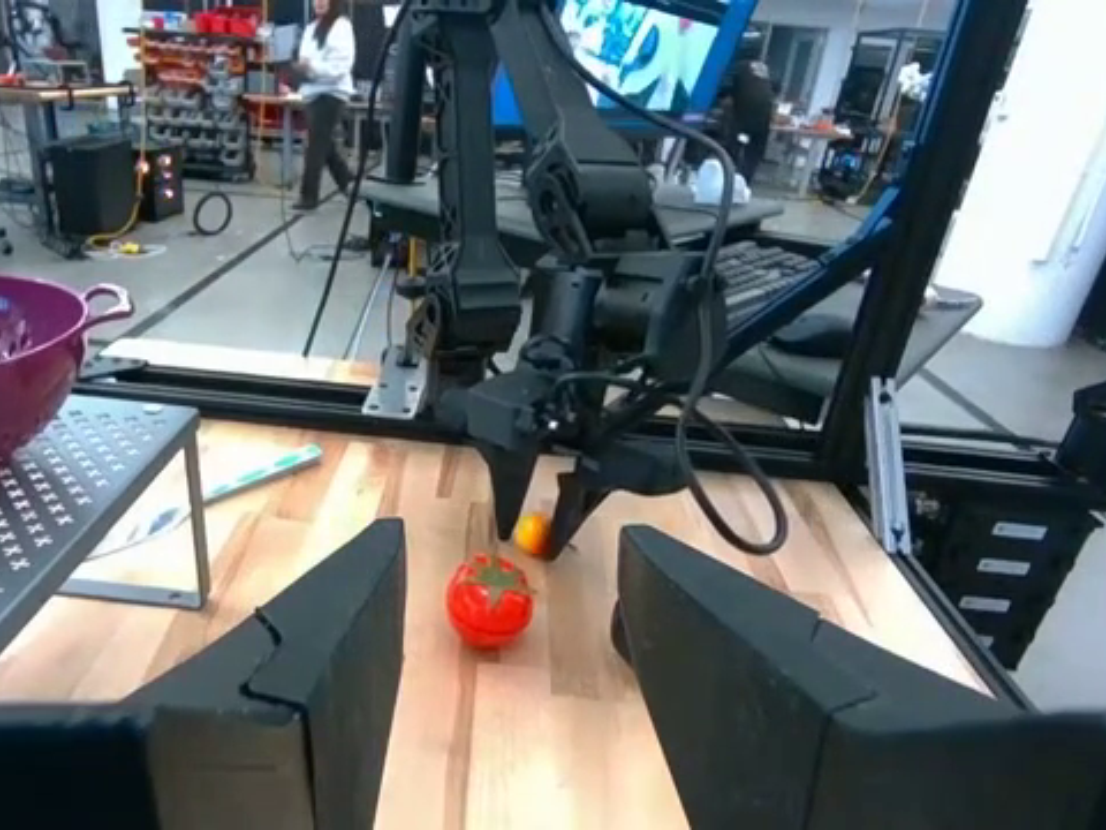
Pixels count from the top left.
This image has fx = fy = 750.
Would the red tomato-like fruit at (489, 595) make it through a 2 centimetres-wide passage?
nope
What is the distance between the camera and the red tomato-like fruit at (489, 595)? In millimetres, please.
439 millimetres
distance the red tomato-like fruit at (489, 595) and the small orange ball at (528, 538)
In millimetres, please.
117 millimetres
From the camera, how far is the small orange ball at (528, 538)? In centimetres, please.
55.0 centimetres
